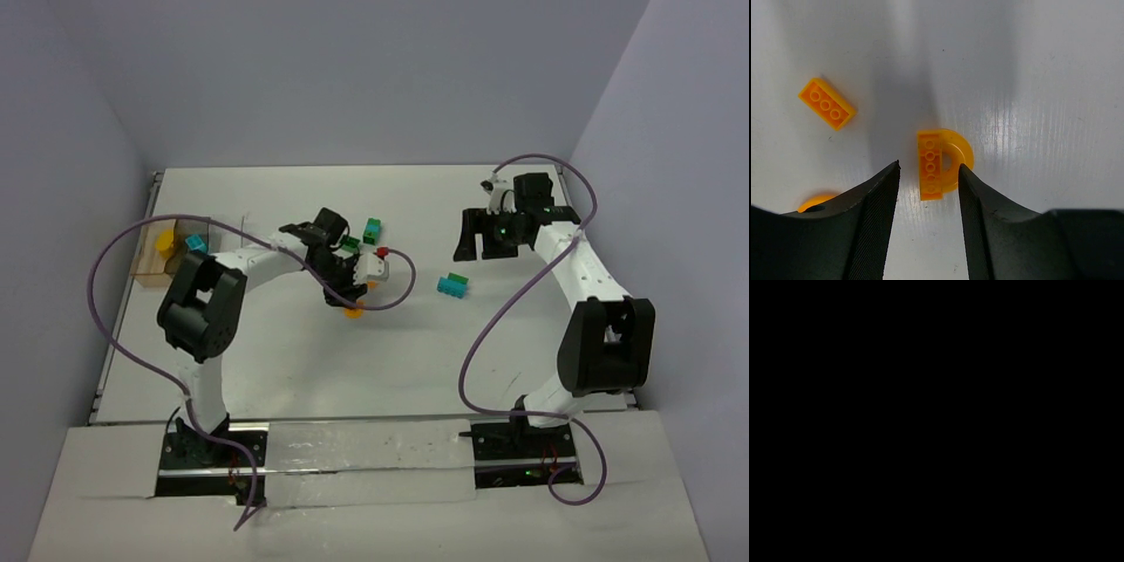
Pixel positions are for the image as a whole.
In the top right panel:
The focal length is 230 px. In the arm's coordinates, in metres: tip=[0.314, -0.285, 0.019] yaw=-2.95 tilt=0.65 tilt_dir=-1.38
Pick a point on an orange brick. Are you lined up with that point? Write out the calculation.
Orange brick: pixel (827, 104)
Going straight down, the gripper lands at: (927, 166)
Gap right in the picture ≈ -0.065 m
Gap up in the picture ≈ 0.040 m
Picture right, in the arm's axes = (cos(yaw), sin(yaw)) = (cos(-2.95), sin(-2.95)) = (-0.982, -0.190)
Picture up, in the arm's axes = (-sin(yaw), cos(yaw)) = (0.190, -0.982)
Move = gap right × picture right + gap up × picture up = -0.065 × (-0.982, -0.190) + 0.040 × (0.190, -0.982) = (0.071, -0.027) m
Goal = tip + move = (0.314, -0.285) + (0.071, -0.027) = (0.385, -0.312) m
Length of the move = √(0.071² + (-0.027)²) = 0.076 m
Lined up (within 0.02 m)? 0.076 ≥ 0.02, so no
